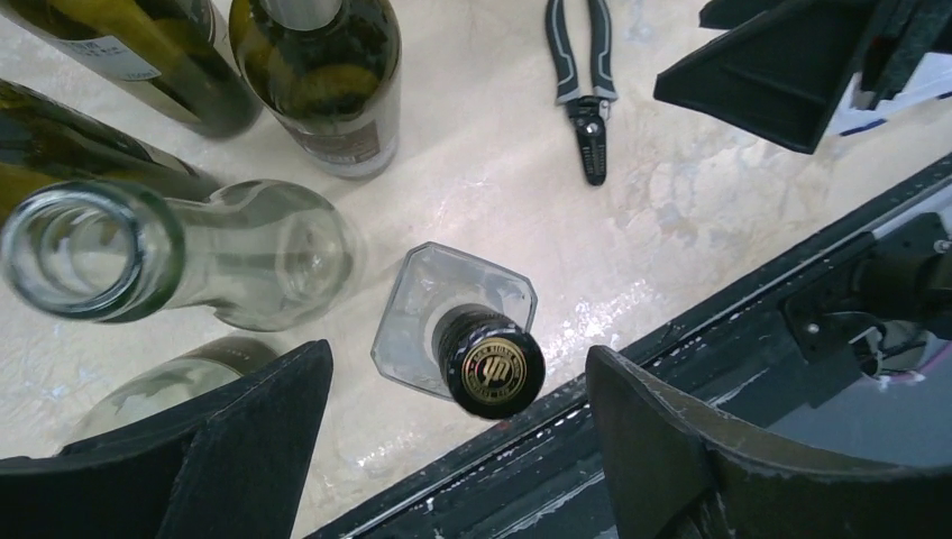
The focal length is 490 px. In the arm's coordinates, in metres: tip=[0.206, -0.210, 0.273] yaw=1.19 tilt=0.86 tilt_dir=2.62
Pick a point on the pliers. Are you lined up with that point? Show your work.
Pliers: pixel (586, 107)
Spot straight below the gripper: (458, 351)
Offset right in the image ≈ 0.142 m
Offset up in the image ≈ 0.173 m
Image right, in the arm's axes = (cos(yaw), sin(yaw)) = (cos(1.19), sin(1.19)) = (0.372, 0.928)
Image up, in the arm's axes = (-sin(yaw), cos(yaw)) = (-0.928, 0.372)
Move = offset right · image right + offset up · image up = 0.142 · (0.372, 0.928) + 0.173 · (-0.928, 0.372) = (-0.108, 0.196) m
New position = tip + move = (0.206, -0.210) + (-0.108, 0.196) = (0.098, -0.014) m
Length of the move = √((-0.108)² + 0.196²) = 0.224 m
Lined up (within 0.02 m)? 0.224 ≥ 0.02, so no
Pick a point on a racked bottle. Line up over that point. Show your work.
Racked bottle: pixel (316, 47)
Spot straight below the gripper: (458, 351)
Offset right in the image ≈ -0.052 m
Offset up in the image ≈ 0.113 m
Image right, in the arm's axes = (cos(yaw), sin(yaw)) = (cos(1.19), sin(1.19)) = (0.372, 0.928)
Image up, in the arm's axes = (-sin(yaw), cos(yaw)) = (-0.928, 0.372)
Move = offset right · image right + offset up · image up = -0.052 · (0.372, 0.928) + 0.113 · (-0.928, 0.372) = (-0.124, -0.006) m
New position = tip + move = (0.206, -0.210) + (-0.124, -0.006) = (0.082, -0.216) m
Length of the move = √((-0.124)² + (-0.006)²) = 0.124 m
Already lined up (within 0.02 m)? 0.124 ≥ 0.02, so no
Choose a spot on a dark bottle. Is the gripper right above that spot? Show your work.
Dark bottle: pixel (149, 42)
Spot straight below the gripper: (458, 351)
Offset right in the image ≈ -0.137 m
Offset up in the image ≈ 0.134 m
Image right, in the arm's axes = (cos(yaw), sin(yaw)) = (cos(1.19), sin(1.19)) = (0.372, 0.928)
Image up, in the arm's axes = (-sin(yaw), cos(yaw)) = (-0.928, 0.372)
Move = offset right · image right + offset up · image up = -0.137 · (0.372, 0.928) + 0.134 · (-0.928, 0.372) = (-0.175, -0.077) m
New position = tip + move = (0.206, -0.210) + (-0.175, -0.077) = (0.031, -0.287) m
Length of the move = √((-0.175)² + (-0.077)²) = 0.191 m
Lined up (within 0.02 m)? 0.191 ≥ 0.02, so no
